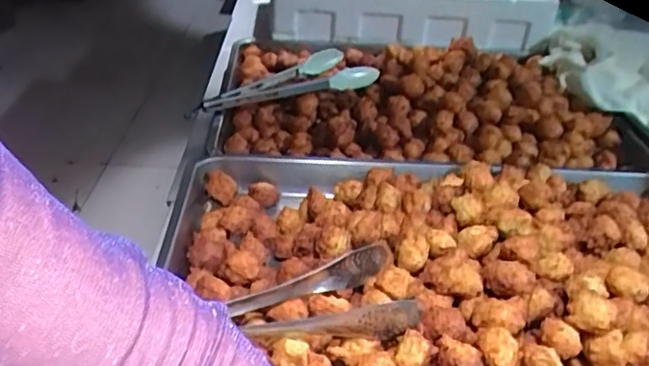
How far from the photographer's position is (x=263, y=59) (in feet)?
3.719

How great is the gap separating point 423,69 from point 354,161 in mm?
278

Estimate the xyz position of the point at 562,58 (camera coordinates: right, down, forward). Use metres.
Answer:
(0.478, -0.250, 1.181)

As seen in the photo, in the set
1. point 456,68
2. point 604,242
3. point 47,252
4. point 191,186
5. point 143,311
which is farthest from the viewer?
point 456,68

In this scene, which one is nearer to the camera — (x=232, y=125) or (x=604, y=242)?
(x=604, y=242)

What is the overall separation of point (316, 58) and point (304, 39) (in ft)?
0.616

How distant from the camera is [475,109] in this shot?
3.154 ft

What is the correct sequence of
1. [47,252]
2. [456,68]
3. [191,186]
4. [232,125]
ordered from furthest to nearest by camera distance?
[456,68] > [232,125] > [191,186] > [47,252]

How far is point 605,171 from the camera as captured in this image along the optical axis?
85.5cm

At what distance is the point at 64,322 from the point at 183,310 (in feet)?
0.190

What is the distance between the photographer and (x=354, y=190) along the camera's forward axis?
0.735 m

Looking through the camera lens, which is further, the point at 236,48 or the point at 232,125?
the point at 236,48

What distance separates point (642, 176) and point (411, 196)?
378mm

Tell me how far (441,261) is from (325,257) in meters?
0.127

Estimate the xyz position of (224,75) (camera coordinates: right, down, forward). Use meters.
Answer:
(-0.187, -0.202, 1.107)

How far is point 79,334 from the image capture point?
221 mm

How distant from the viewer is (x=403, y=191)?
0.735 metres

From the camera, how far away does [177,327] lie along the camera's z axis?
0.846ft

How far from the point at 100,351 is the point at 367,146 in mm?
665

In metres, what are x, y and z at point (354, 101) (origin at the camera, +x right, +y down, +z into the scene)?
(0.048, -0.129, 0.937)

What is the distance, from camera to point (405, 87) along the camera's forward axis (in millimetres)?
924

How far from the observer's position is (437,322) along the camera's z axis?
21.33 inches

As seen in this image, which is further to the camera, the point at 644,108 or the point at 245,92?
the point at 644,108
